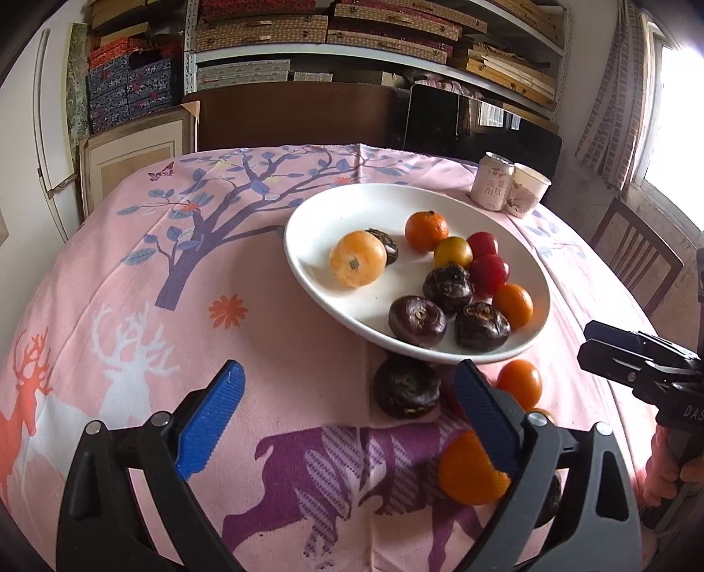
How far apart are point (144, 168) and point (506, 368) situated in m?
0.690

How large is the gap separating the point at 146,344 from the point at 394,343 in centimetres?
18.0

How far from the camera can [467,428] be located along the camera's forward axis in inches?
5.85

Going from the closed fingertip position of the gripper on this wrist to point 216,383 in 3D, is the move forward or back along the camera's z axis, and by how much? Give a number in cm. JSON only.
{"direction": "back", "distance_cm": 4.1}

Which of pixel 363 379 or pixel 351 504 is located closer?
pixel 351 504

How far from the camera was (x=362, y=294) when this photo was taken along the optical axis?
0.701 ft

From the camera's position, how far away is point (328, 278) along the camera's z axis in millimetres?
219

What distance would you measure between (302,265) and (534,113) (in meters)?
1.659

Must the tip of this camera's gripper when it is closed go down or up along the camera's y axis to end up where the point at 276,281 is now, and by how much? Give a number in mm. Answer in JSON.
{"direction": "up", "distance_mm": 42}

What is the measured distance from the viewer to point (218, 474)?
11.3cm

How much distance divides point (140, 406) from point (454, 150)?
1.289 m

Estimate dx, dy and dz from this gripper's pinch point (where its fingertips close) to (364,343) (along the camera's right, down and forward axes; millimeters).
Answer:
(11, 4, 59)

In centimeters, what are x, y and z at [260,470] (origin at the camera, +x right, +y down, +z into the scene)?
(-4.9, 10.0, 12.0)

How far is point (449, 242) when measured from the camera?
22.9cm

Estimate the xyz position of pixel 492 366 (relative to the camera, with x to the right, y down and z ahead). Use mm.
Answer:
(113, 60, 187)

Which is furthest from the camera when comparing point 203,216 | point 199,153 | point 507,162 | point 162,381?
point 199,153

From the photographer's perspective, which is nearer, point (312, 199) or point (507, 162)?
point (312, 199)

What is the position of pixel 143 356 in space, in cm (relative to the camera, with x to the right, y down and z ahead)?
(-15.2, 4.9, 15.3)

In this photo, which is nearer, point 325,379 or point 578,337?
point 325,379

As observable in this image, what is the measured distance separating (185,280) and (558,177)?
1797 millimetres

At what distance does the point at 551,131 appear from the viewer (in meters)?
1.019

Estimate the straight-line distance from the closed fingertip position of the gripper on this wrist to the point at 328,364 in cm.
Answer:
4.9

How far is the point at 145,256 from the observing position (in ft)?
0.744

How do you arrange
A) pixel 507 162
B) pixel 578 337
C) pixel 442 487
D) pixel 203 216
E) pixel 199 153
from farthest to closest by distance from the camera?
pixel 199 153 → pixel 507 162 → pixel 203 216 → pixel 578 337 → pixel 442 487

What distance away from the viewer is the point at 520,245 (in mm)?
262

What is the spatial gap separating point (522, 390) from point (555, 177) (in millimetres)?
1685

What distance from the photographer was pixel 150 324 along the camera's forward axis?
174mm
